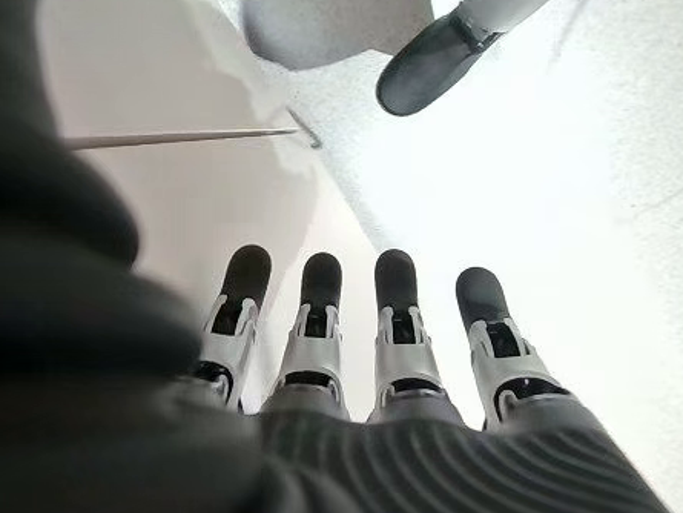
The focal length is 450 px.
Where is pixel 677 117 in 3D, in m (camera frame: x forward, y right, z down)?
(0.501, 0.351, -0.145)

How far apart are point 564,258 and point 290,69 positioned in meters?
0.39

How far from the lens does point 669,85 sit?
49.3 centimetres

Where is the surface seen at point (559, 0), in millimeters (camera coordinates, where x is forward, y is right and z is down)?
(483, 219, -258)

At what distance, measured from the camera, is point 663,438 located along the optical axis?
60.6cm

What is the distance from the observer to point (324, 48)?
509 mm

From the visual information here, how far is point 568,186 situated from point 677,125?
0.388 feet

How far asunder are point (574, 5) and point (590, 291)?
0.31m

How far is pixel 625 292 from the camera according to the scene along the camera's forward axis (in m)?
0.56

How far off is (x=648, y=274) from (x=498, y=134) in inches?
9.62

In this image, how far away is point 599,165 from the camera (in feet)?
1.72

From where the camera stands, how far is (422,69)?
1.529ft

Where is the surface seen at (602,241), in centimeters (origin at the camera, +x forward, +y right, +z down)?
(54.6, 30.2, -1.6)

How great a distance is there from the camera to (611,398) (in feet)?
1.97

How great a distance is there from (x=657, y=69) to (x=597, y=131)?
77 millimetres

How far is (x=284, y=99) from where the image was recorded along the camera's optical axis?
522mm

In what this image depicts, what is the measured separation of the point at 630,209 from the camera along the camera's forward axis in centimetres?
53.3
